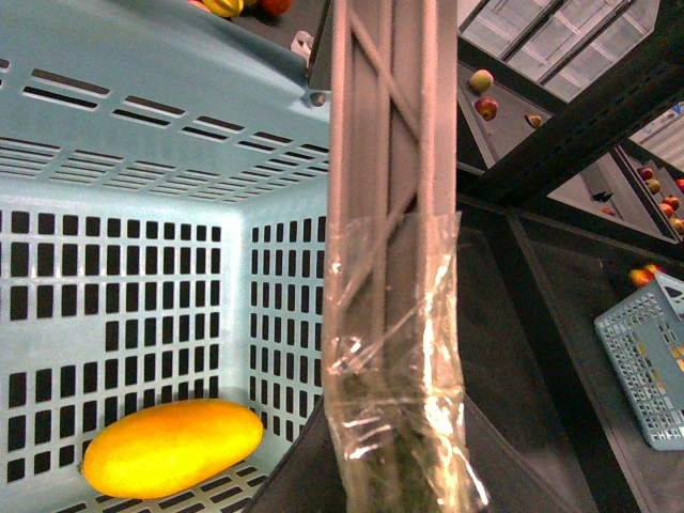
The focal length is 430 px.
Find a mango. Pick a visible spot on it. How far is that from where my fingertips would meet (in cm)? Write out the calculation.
Where the fingertips would meet: pixel (379, 351), depth ≈ 10.2 cm
Mango: pixel (162, 449), depth ≈ 26.9 cm
Ahead = object depth - fingertip depth = 26.9 - 10.2 = 16.7 cm
Right of the fingertips ≈ -12.3 cm
Down from the fingertips ≈ 9.8 cm
Distance = √(ahead² + right² + down²) = √(16.7² + (-12.3)² + 9.8²) = 22.9 cm
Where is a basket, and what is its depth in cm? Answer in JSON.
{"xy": [639, 330], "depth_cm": 99.7}
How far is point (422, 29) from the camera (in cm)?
6.9
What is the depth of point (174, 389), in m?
0.32
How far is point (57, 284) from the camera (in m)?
0.28
